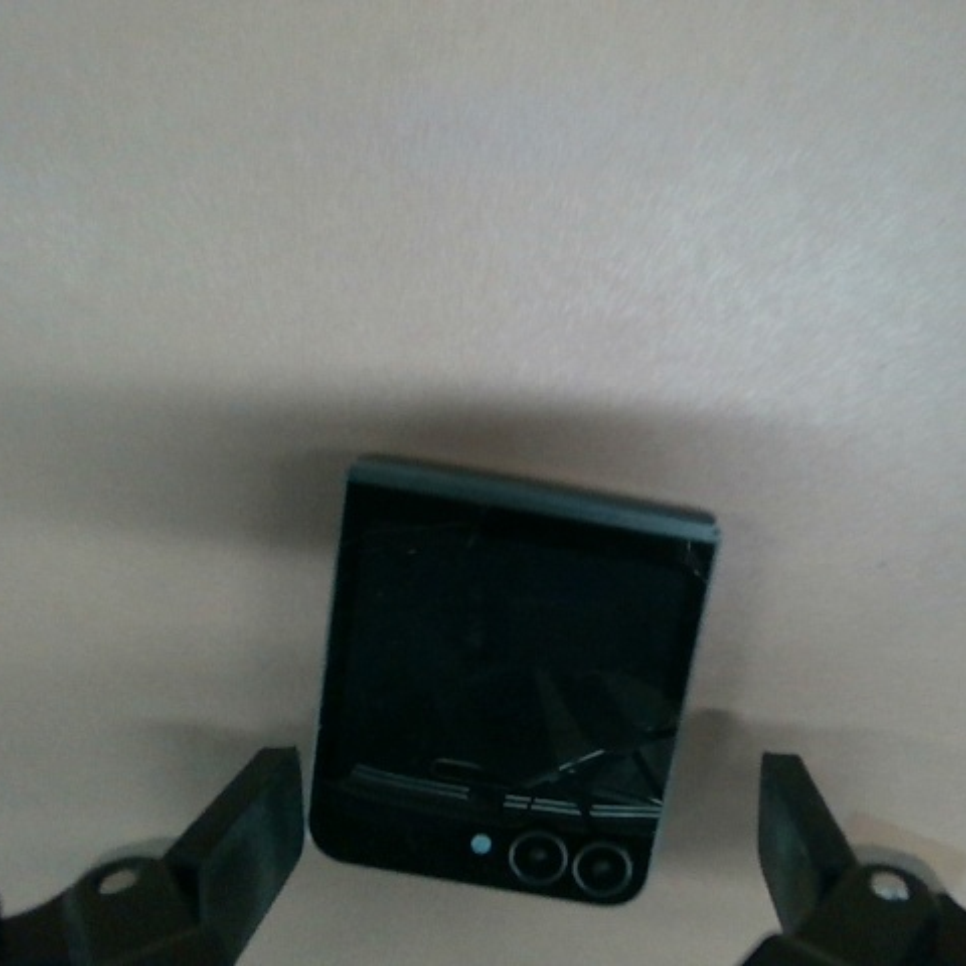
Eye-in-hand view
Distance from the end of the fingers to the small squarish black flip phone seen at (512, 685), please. 25 millimeters
